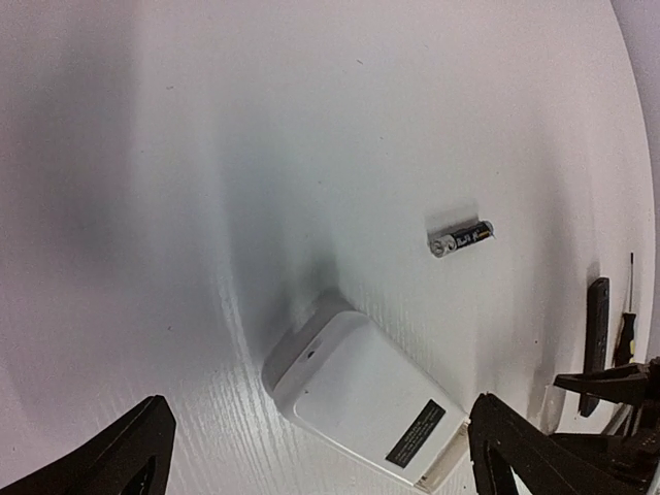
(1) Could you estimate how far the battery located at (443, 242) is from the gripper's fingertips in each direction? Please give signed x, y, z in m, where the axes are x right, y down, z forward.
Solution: 0.061, -0.052, 0.074
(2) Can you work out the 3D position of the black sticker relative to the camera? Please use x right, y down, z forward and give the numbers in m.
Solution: 0.049, 0.093, 0.152
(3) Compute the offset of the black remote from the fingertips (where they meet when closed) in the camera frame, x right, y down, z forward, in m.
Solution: 0.262, -0.008, 0.163
